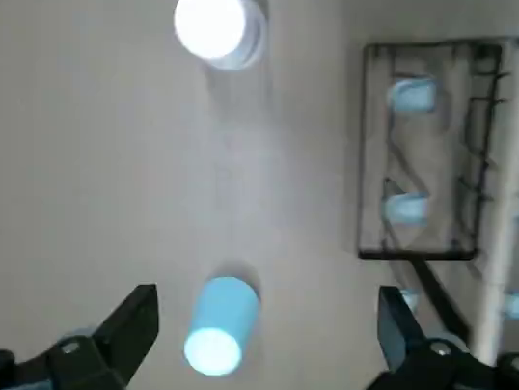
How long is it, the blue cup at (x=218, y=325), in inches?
Roughly 4.1 inches

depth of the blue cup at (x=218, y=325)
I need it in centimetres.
Roughly 36.7 centimetres

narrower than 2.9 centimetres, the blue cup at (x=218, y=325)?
No

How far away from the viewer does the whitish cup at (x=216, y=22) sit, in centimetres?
Roughly 29.3 centimetres

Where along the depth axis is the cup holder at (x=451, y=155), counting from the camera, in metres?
Roughly 0.394 metres

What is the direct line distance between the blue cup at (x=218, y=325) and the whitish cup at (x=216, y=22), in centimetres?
Roughly 27.9 centimetres

